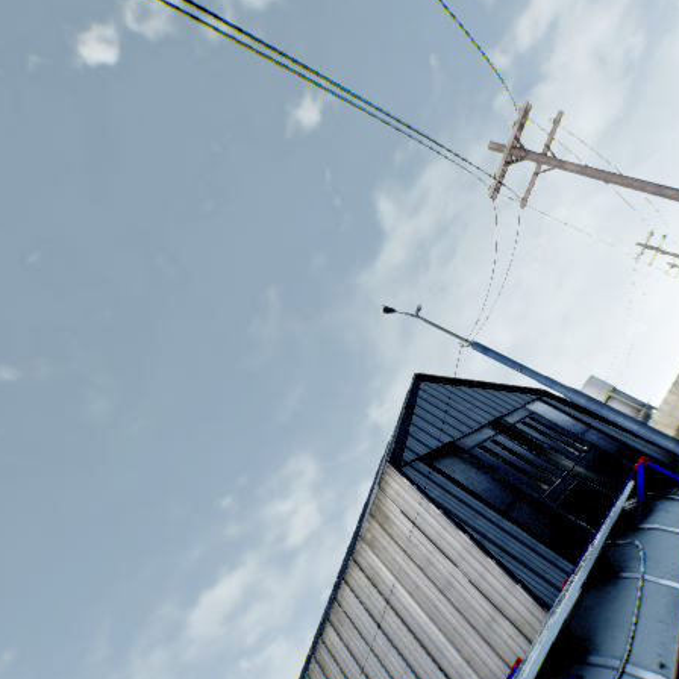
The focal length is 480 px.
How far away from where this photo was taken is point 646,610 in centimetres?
439

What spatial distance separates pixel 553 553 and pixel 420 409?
38.4ft

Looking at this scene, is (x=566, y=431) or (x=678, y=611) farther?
(x=566, y=431)

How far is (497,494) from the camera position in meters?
23.0

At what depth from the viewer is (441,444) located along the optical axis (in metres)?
25.3

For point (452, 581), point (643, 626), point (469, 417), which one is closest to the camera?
point (643, 626)

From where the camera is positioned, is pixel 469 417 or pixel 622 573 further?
pixel 469 417

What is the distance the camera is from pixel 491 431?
28.5 m

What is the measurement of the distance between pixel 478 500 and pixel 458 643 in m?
5.89

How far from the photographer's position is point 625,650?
12.6 feet

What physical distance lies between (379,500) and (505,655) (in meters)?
8.01

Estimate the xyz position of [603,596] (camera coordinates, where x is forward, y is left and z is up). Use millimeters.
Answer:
(4779, -2859, -2776)

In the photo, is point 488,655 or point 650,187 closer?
point 650,187

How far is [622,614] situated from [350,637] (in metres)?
22.5

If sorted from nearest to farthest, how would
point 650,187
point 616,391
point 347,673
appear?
point 650,187, point 347,673, point 616,391

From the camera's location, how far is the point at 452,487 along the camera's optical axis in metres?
21.6

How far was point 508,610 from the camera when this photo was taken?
16.3m

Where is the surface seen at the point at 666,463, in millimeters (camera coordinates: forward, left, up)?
(32322, -23562, -8925)

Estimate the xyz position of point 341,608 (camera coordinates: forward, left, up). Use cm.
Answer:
(2365, -18, -1375)

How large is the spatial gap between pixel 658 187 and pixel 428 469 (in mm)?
15685

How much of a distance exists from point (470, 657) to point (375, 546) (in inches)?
244

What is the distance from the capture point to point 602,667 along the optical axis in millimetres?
3714

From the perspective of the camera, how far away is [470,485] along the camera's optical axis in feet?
75.9
